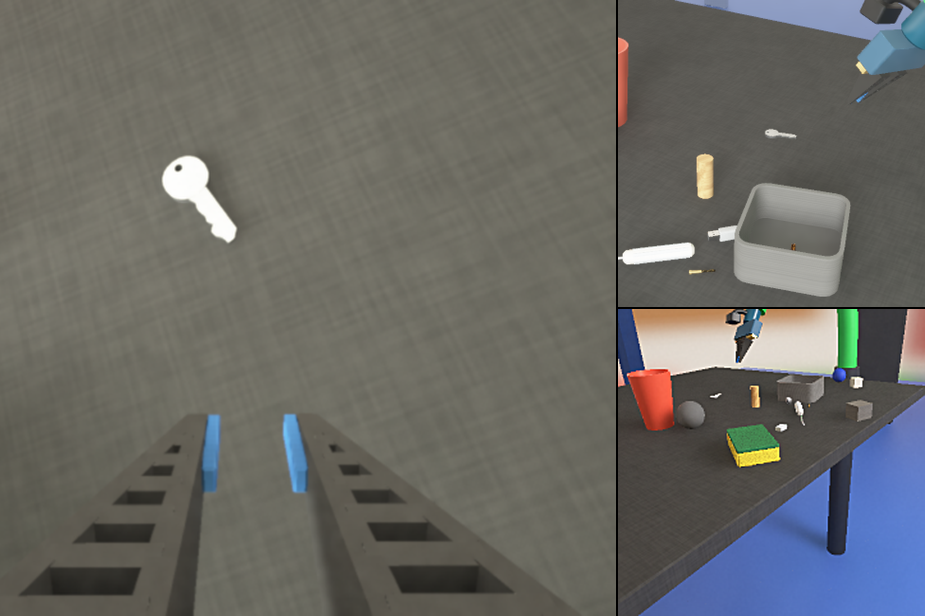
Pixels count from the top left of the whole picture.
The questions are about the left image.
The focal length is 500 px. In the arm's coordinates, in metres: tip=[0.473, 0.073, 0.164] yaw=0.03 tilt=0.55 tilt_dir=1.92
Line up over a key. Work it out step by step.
Key: pixel (198, 194)
Where the gripper would land: (289, 431)
Error right in the picture ≈ -0.035 m
Error up in the picture ≈ 0.096 m
Picture right, in the arm's axes = (cos(yaw), sin(yaw)) = (cos(0.03), sin(0.03)) = (1.000, 0.030)
Picture up, in the arm's axes = (-sin(yaw), cos(yaw)) = (-0.030, 1.000)
Move = error right × picture right + error up × picture up = -0.035 × (1.000, 0.030) + 0.096 × (-0.030, 1.000) = (-0.038, 0.095) m
Target = tip + move = (0.473, 0.073) + (-0.038, 0.095) = (0.435, 0.168) m
Distance to move = √((-0.038)² + 0.095²) = 0.102 m
Lined up before the move (within 0.02 m)? 0.102 ≥ 0.02, so no
